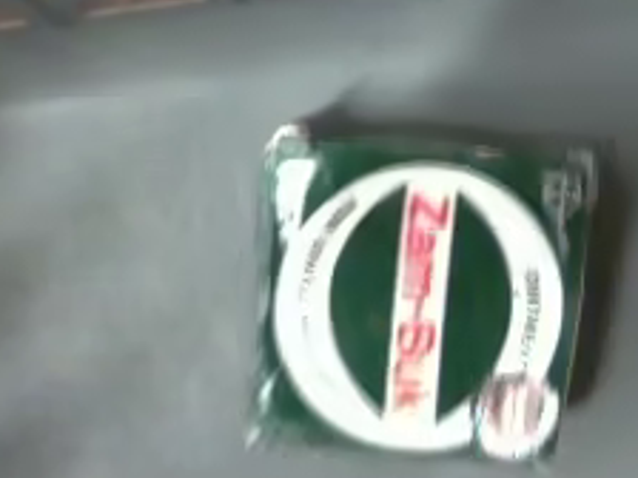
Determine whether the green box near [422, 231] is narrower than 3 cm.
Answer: no
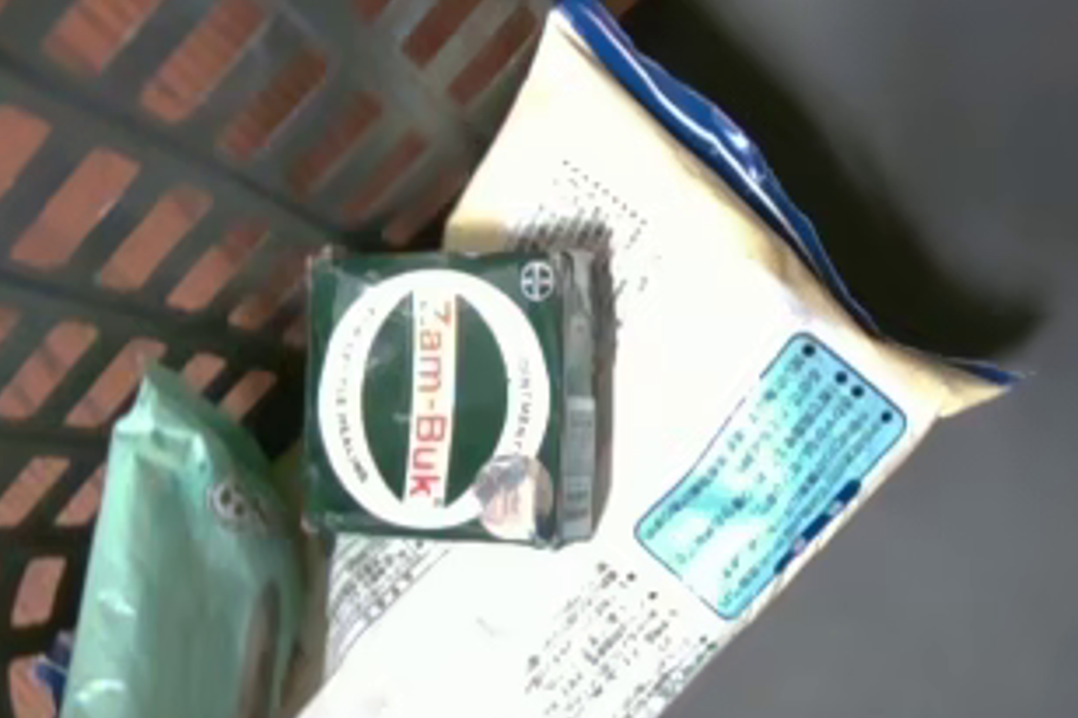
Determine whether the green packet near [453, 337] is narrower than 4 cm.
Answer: no
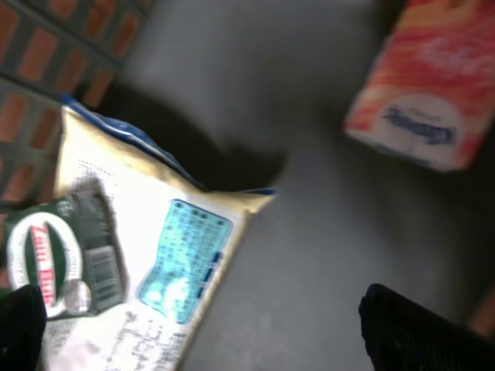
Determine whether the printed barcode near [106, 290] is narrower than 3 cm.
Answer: yes
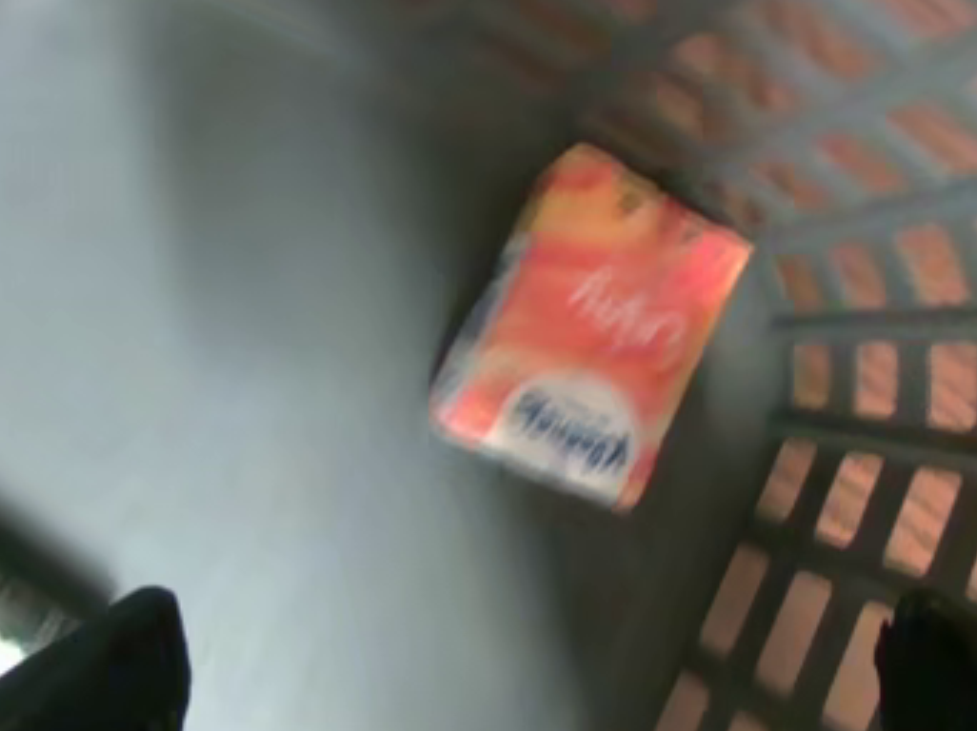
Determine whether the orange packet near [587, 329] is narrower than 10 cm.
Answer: yes
